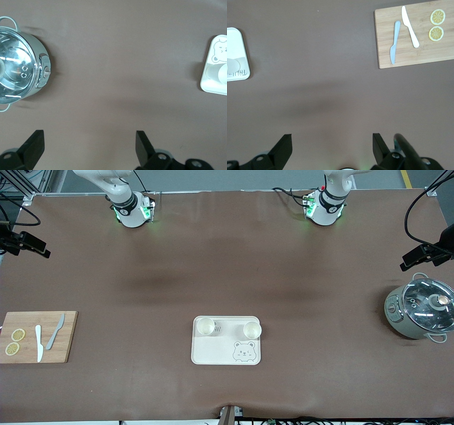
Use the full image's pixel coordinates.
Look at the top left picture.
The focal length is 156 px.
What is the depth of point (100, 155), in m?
0.664
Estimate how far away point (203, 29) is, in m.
0.581
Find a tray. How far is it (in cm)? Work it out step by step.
Location: (216, 58)
Endpoints: (213, 38), (213, 93)
Apparent size = 93 - 38 = 55 px
Real size ≈ 21.1 cm
Depth = focal length × real size / apparent size = 156 × 21.1 / 55 = 59.8 cm
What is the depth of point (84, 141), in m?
0.657
